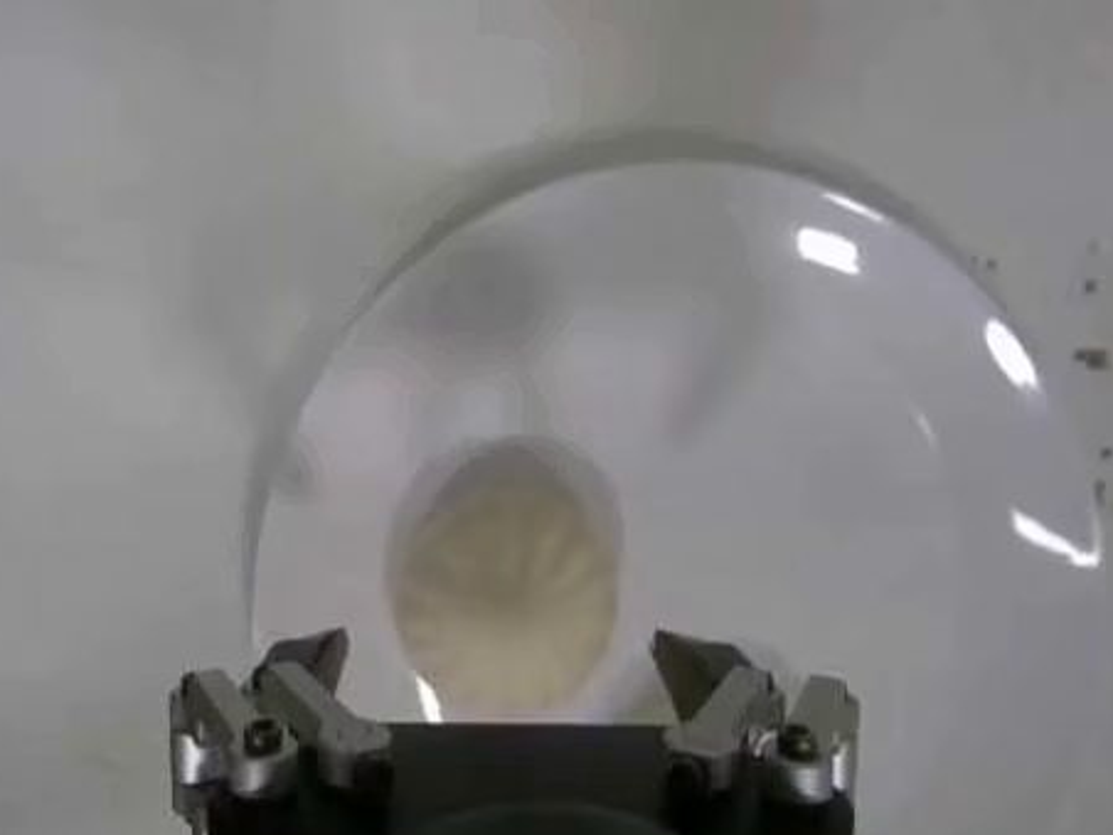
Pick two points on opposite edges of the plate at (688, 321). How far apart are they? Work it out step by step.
Physical span ≈ 30.4 cm
Edges: (335, 350), (1109, 643)
Apparent span = √((1109 − 335)² + (643 − 350)²) = 828 px
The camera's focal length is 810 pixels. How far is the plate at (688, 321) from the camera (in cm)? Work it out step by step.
Depth = focal length × physical span / apparent span = 810 × 30.4 / 828 = 29.7 cm
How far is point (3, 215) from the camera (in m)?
0.294
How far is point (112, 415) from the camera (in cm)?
29.5
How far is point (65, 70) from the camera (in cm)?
29.5
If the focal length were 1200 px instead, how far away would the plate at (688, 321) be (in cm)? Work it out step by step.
Depth = focal length × physical span / apparent span = 1200 × 30.4 / 828 = 44.1 cm
